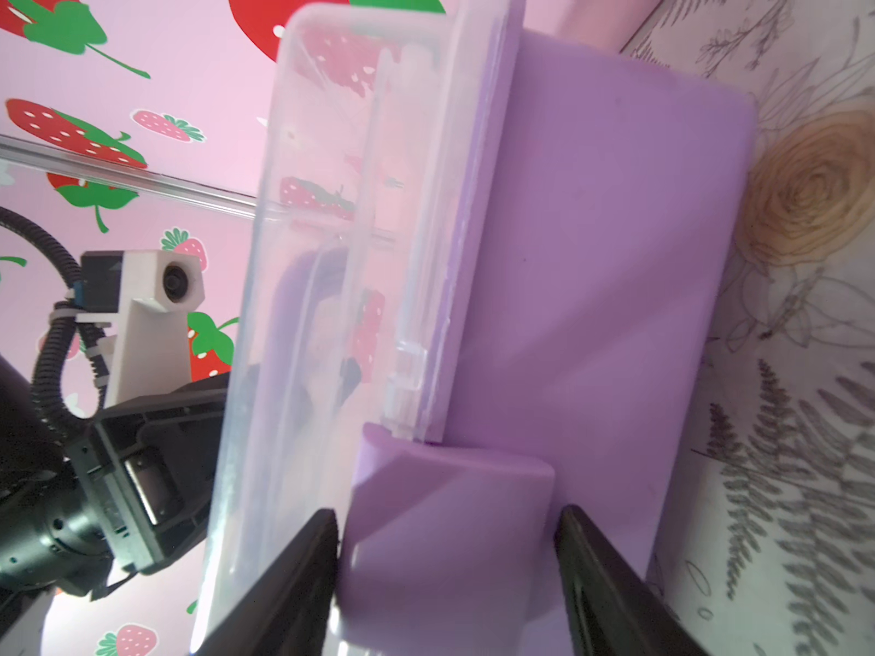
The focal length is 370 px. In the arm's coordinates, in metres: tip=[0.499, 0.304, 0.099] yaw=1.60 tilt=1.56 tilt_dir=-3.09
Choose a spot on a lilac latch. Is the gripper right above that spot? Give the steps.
Lilac latch: pixel (453, 482)
Going straight down, the gripper lands at: (714, 577)
Error right in the image ≈ 0.022 m (as if seen from straight overhead; perspective puts the point's pixel left of the landing spot)
Error up in the image ≈ -0.006 m (as if seen from straight overhead; perspective puts the point's pixel above the landing spot)
Image right, in the arm's axes = (cos(yaw), sin(yaw)) = (cos(1.60), sin(1.60)) = (-0.029, 1.000)
Image up, in the arm's axes = (-sin(yaw), cos(yaw)) = (-1.000, -0.029)
Move = error right × image right + error up × image up = 0.022 × (-0.029, 1.000) + (-0.006) × (-1.000, -0.029) = (0.005, 0.022) m
Goal = tip + move = (0.499, 0.304) + (0.005, 0.022) = (0.504, 0.326) m
Length of the move = √(0.005² + 0.022²) = 0.023 m
Lined up (within 0.02 m)? 0.023 ≥ 0.02, so no
